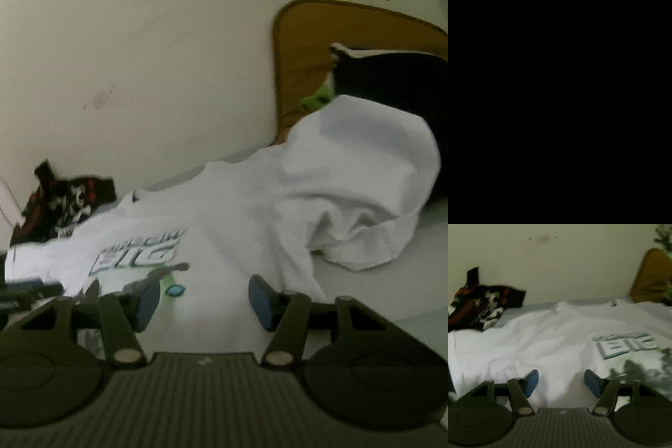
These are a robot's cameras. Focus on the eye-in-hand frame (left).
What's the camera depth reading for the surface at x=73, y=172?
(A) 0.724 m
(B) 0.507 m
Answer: B
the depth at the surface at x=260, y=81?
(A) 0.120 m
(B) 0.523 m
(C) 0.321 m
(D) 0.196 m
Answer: C
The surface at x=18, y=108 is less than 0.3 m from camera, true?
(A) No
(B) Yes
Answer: A
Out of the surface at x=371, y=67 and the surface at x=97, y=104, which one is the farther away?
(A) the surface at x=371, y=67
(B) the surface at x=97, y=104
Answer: B
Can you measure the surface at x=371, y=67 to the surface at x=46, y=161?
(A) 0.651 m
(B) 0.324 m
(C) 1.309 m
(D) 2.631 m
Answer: A
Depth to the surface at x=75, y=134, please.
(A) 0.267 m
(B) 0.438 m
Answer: B
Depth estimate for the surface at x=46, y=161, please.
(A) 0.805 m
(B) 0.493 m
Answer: B
